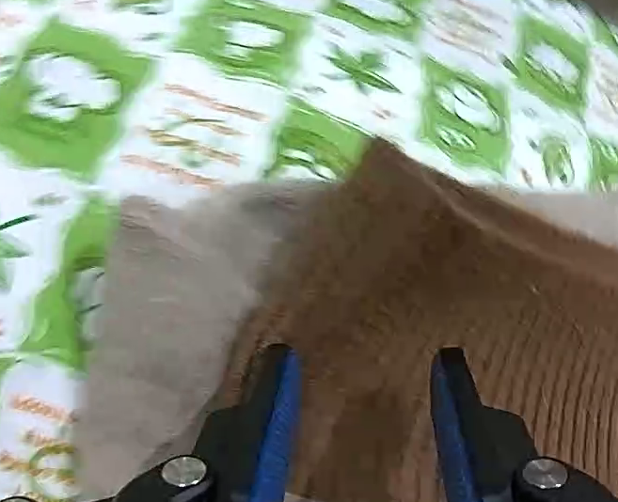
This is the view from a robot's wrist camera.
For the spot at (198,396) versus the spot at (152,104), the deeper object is the spot at (152,104).
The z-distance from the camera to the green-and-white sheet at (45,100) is 155 mm.
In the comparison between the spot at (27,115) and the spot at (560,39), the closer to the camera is the spot at (27,115).
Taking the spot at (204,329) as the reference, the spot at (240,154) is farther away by 41 mm.
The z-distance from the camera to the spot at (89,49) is 167 mm.
